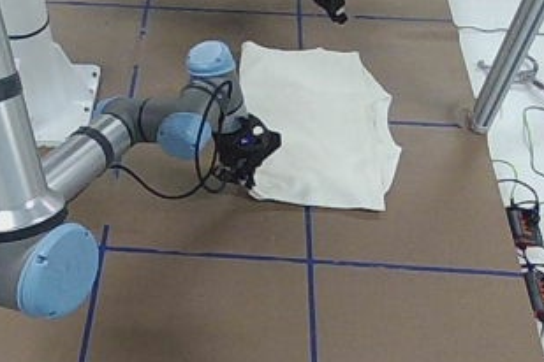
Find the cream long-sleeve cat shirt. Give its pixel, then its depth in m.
(331, 120), 1.462 m
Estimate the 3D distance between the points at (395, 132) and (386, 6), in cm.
49.3
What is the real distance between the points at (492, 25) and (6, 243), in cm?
168.3
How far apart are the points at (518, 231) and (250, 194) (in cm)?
57.8
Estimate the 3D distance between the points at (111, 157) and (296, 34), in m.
0.848
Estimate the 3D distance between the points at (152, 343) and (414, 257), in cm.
53.4
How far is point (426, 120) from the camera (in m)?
1.476
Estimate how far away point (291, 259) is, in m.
1.247
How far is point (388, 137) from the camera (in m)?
1.439
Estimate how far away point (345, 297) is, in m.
1.197
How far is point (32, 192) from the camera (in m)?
0.729
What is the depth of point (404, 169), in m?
1.386
